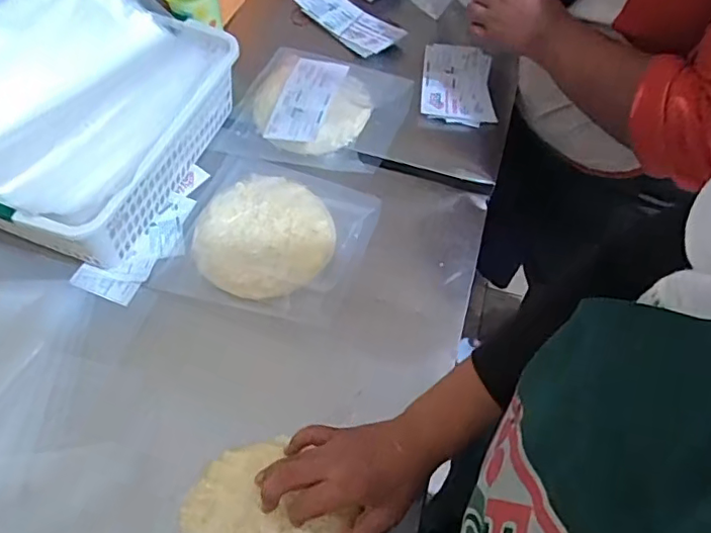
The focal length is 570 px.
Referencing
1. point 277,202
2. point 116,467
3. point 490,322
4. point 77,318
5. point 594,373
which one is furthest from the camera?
point 490,322

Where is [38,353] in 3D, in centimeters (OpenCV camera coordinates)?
(-31.2, 8.6, 56.1)

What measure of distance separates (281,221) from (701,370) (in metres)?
0.478

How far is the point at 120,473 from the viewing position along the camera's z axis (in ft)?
1.653

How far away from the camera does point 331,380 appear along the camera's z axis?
55.8 cm

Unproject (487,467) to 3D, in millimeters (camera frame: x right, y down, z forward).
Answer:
(68, 103, 289)

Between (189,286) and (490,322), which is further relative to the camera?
(490,322)

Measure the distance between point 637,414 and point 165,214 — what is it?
55.6cm

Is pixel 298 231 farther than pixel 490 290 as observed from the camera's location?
No

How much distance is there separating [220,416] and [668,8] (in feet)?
1.980

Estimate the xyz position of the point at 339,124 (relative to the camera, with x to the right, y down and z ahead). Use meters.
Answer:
(-0.020, -0.175, 0.705)

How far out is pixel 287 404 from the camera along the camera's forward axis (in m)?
0.552

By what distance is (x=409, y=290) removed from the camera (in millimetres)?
609

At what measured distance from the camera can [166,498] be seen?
0.504 m

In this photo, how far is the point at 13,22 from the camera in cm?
64.1

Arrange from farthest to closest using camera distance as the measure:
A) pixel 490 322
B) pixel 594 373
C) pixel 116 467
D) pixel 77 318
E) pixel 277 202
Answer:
pixel 490 322 → pixel 277 202 → pixel 77 318 → pixel 116 467 → pixel 594 373

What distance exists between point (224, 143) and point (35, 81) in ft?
0.723

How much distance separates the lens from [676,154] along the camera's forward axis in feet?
1.785

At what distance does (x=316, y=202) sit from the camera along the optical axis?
2.124 ft

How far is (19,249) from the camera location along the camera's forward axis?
2.060ft

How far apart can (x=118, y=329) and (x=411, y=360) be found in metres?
0.299

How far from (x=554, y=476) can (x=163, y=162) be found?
0.516 metres
